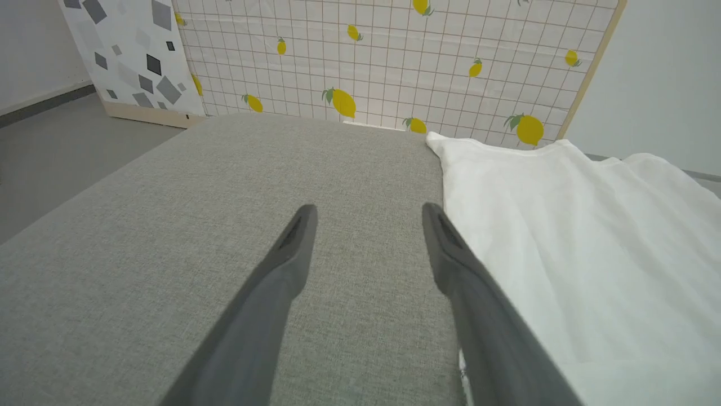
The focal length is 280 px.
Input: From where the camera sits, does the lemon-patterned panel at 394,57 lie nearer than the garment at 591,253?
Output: no
